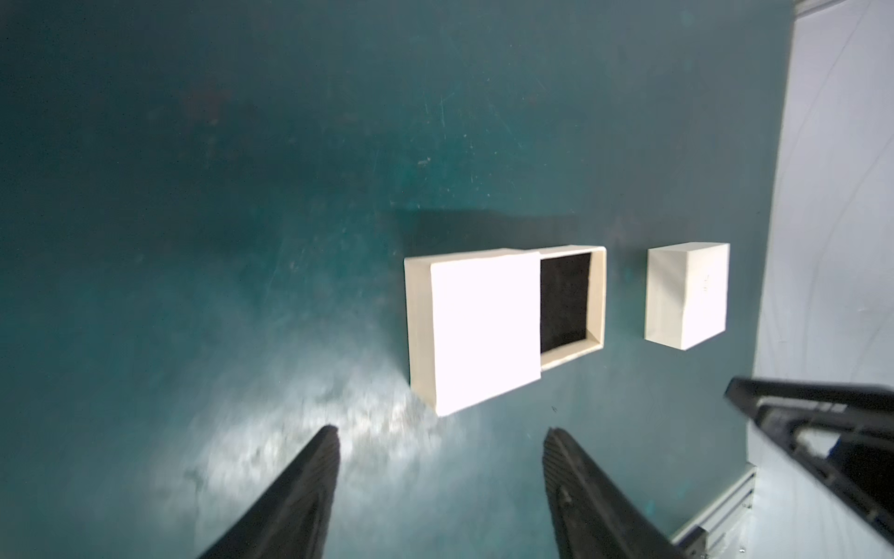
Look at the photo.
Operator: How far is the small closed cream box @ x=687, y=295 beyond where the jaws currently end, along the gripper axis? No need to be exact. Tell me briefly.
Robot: 8 inches in the pointing direction.
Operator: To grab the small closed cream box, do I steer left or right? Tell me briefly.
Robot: Going by the photo, right.
